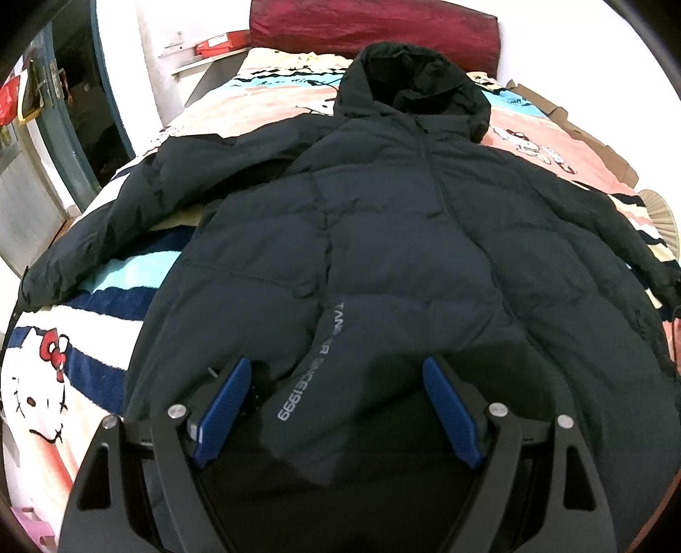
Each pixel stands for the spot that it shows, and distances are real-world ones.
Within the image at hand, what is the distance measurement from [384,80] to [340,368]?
52.5 cm

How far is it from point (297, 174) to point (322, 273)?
0.165m

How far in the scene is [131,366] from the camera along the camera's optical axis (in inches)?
5.09

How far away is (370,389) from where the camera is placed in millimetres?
109

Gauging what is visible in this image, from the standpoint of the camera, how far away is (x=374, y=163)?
0.305m

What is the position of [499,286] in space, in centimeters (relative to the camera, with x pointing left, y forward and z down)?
(-12.4, 17.2, 0.0)

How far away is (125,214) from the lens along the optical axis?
201 mm

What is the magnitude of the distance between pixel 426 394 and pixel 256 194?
22.5 centimetres

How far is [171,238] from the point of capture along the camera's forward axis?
23.7 cm

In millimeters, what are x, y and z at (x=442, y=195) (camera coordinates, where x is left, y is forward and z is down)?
(-125, 280, -107)

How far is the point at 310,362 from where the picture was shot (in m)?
0.121

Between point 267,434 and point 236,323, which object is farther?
point 236,323

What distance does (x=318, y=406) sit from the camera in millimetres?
104

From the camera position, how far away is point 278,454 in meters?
0.093

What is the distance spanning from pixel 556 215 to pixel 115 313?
54.1cm

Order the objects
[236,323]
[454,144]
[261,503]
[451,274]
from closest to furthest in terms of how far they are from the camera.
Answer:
[261,503]
[236,323]
[451,274]
[454,144]

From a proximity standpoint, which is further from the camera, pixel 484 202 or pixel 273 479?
pixel 484 202
